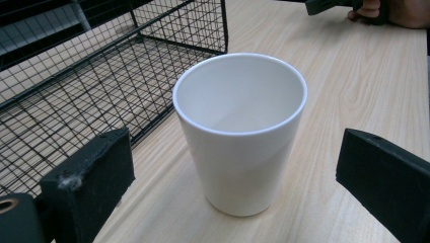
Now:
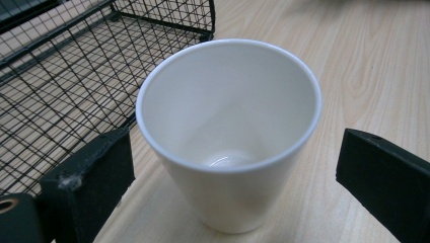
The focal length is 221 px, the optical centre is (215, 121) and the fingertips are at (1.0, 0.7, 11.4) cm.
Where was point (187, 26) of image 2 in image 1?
[203, 48]
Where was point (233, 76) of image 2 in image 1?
[243, 82]
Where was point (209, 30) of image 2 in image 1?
[222, 51]
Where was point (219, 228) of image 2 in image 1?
[228, 209]
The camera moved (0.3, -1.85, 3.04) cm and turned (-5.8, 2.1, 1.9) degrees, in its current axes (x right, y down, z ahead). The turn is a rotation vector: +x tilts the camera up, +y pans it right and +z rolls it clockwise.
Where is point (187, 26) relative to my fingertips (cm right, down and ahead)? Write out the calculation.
In image 1: (203, 48)
Lens distortion: small
With the camera's turn undone = (203, 48) rotated by (5.8, -2.1, -1.9) degrees = (191, 23)
Shift in x = 191 − 187 = 4 px, too small to triangulate
Estimated depth ≈ 31.3 cm
Right of the camera = (x − centre x) × depth / focal length = (187 − 215) × 31.3 / 221 = -4.0 cm
Down from the camera = (y − centre y) × depth / focal length = (26 − 121) × 31.3 / 221 = -13.5 cm
From the fingertips = (right, down, depth) − fingertips = (-4.0, -13.5, 31.3) − (1.0, 0.7, 11.4) = (-5.0, -14.2, 19.9) cm
If I closed now, would that point be between the fingertips? no
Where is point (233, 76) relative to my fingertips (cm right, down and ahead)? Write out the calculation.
In image 1: (243, 82)
Lens distortion: small
With the camera's turn undone = (243, 82) rotated by (5.8, -2.1, -1.9) degrees = (234, 58)
Shift in y = 58 − 76 = -18 px
Pixels from centre = 58 − 121 = -63 px
Depth = (focal length × move down − pixels from centre × move ahead) / shift = (221 × (-1.85) − (-63) × 3.04) / (-18) = (-408.85 − (-191.52)) / (-18) = -217.33 / (-18) = 12.1 cm
Right of the camera = (x − centre x) × depth / focal length = (233 − 215) × 12.1 / 221 = 1.0 cm
Down from the camera = (y − centre y) × depth / focal length = (76 − 121) × 12.1 / 221 = -2.5 cm
From the fingertips = (right, down, depth) − fingertips = (1.0, -2.5, 12.1) − (1.0, 0.7, 11.4) = (0.0, -3.2, 0.7) cm
If I closed now, would that point be between the fingertips? no
